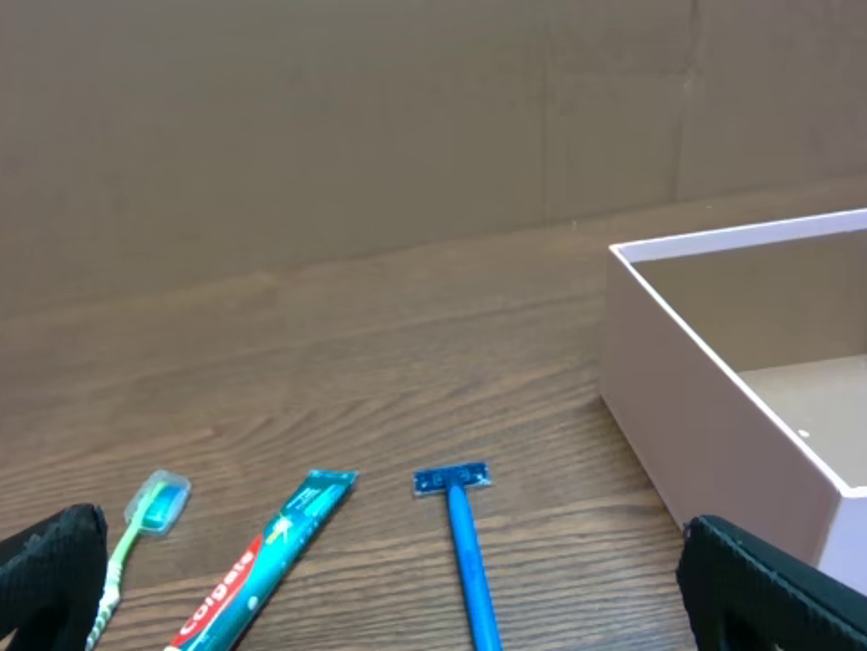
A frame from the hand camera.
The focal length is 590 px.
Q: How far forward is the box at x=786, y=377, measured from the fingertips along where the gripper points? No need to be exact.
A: 24 cm
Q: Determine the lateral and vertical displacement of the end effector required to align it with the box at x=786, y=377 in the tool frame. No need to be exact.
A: Right 24 cm, then down 12 cm
